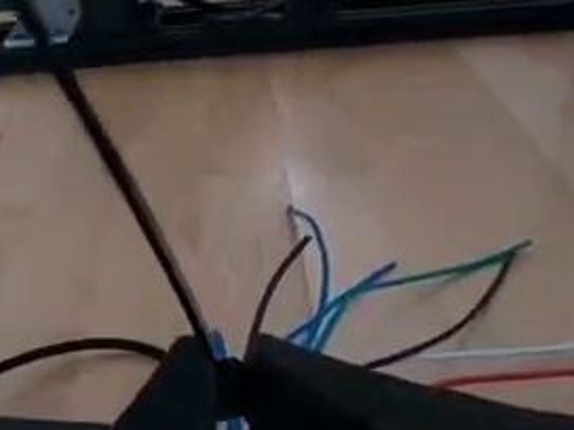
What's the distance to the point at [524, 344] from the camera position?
24.7 centimeters.
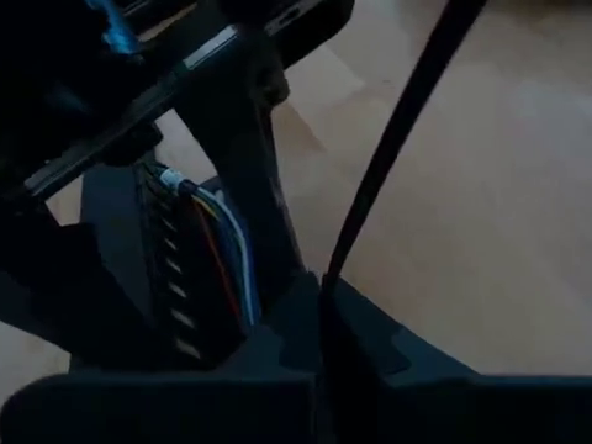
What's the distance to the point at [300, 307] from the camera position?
8.3 centimeters.
